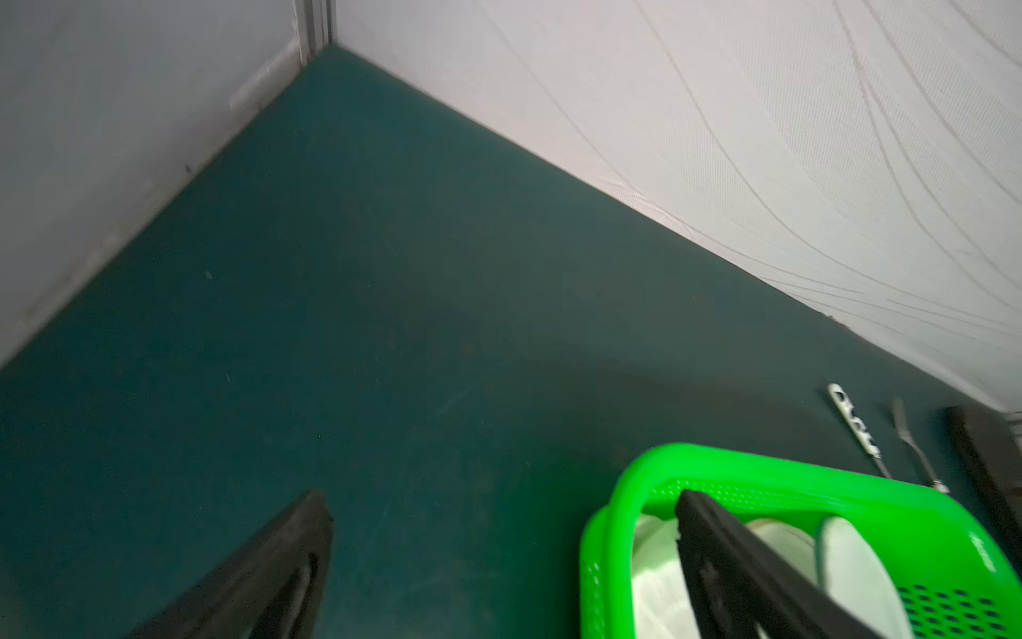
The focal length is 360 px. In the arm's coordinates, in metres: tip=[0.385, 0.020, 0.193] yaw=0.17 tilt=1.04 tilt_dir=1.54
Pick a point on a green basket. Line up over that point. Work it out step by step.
Green basket: at (921, 551)
Spot straight below the gripper: (420, 527)
Error right in the image ~ 0.418 m
Error up in the image ~ -0.017 m
Image right, in the arm's axes = (cos(yaw), sin(yaw)) = (cos(0.17), sin(0.17)) = (0.986, 0.169)
Image up, in the arm's axes = (-sin(yaw), cos(yaw)) = (-0.169, 0.986)
Move = error right * image right + error up * image up = 0.418 * (0.986, 0.169) + (-0.017) * (-0.169, 0.986) = (0.415, 0.054) m
New position = tip + move = (0.385, 0.020) + (0.415, 0.054) = (0.800, 0.074) m
Length of the move = sqrt(0.415**2 + 0.054**2) = 0.418 m
Lined up before the move (within 0.02 m)? 0.418 >= 0.02, so no
